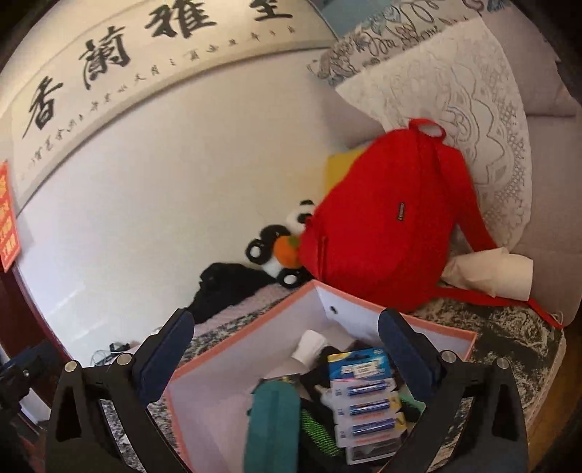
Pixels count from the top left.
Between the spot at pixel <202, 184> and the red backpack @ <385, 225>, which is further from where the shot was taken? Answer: spot at pixel <202, 184>
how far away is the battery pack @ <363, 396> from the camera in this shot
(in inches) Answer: 8.9
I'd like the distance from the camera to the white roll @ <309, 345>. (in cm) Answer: 39.9
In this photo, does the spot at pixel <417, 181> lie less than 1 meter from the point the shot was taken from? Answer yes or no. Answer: yes
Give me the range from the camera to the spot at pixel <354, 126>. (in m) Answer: 0.742
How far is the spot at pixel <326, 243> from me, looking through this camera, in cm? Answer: 51.1
